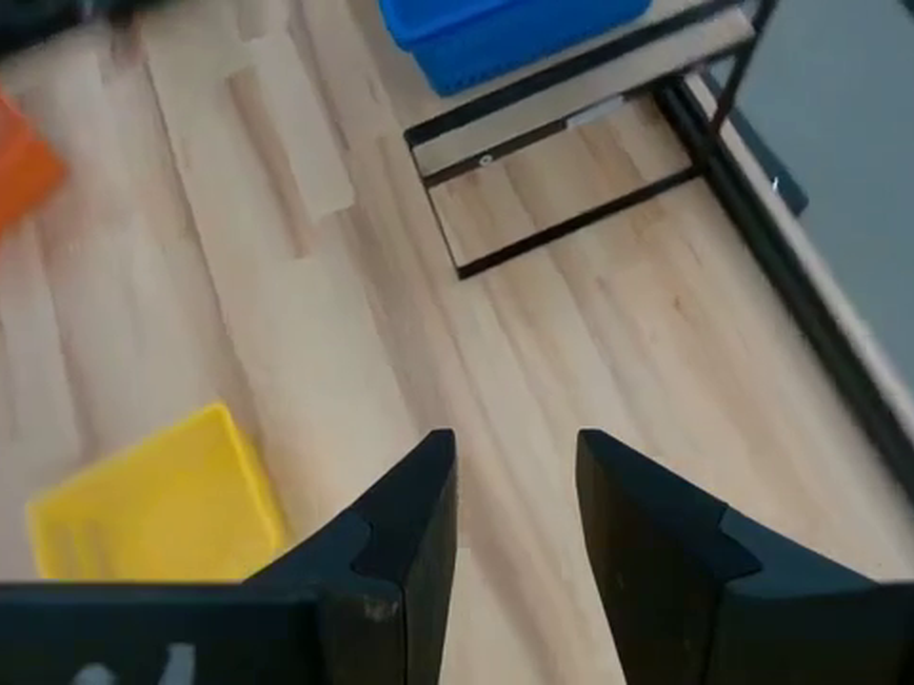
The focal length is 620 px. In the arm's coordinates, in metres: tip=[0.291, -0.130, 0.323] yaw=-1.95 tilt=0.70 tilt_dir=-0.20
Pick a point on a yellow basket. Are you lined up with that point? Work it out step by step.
Yellow basket: pixel (168, 514)
Going straight down, the gripper lands at: (549, 530)
Gap right in the picture ≈ -0.280 m
Gap up in the picture ≈ 0.010 m
Picture right, in the arm's axes = (cos(yaw), sin(yaw)) = (cos(-1.95), sin(-1.95)) = (-0.370, -0.929)
Picture up, in the arm's axes = (-sin(yaw), cos(yaw)) = (0.929, -0.370)
Move = gap right * picture right + gap up * picture up = -0.280 * (-0.370, -0.929) + 0.010 * (0.929, -0.370) = (0.113, 0.256) m
Target = tip + move = (0.291, -0.130) + (0.113, 0.256) = (0.404, 0.126) m
Distance to move = sqrt(0.113^2 + 0.256^2) = 0.280 m
Lined up (within 0.02 m)? 0.280 >= 0.02, so no
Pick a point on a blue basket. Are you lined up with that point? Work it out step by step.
Blue basket: pixel (473, 39)
Going straight down, the gripper lands at: (549, 530)
Gap right in the picture ≈ -0.026 m
Gap up in the picture ≈ 0.224 m
Picture right, in the arm's axes = (cos(yaw), sin(yaw)) = (cos(-1.95), sin(-1.95)) = (-0.370, -0.929)
Picture up, in the arm's axes = (-sin(yaw), cos(yaw)) = (0.929, -0.370)
Move = gap right * picture right + gap up * picture up = -0.026 * (-0.370, -0.929) + 0.224 * (0.929, -0.370) = (0.218, -0.059) m
Target = tip + move = (0.291, -0.130) + (0.218, -0.059) = (0.509, -0.189) m
Distance to move = sqrt(0.218^2 + (-0.059)^2) = 0.226 m
Lined up (within 0.02 m)? 0.226 >= 0.02, so no
